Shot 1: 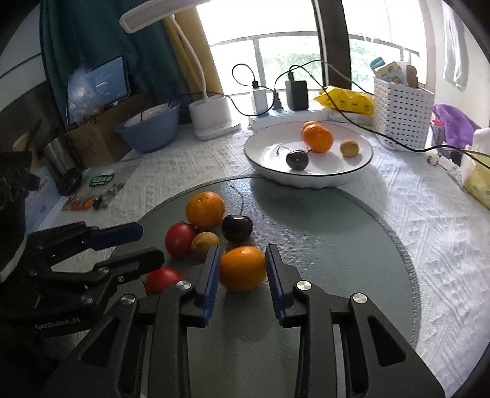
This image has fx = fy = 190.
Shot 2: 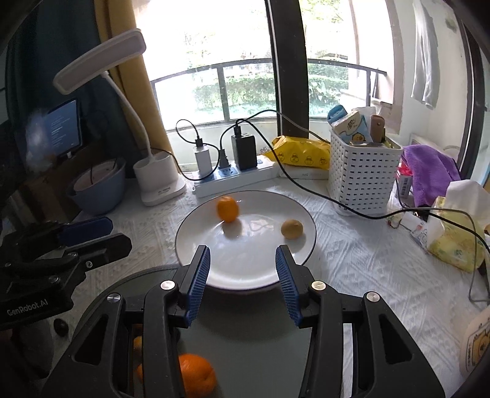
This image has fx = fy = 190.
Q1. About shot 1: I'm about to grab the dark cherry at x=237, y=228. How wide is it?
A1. around 0.026 m

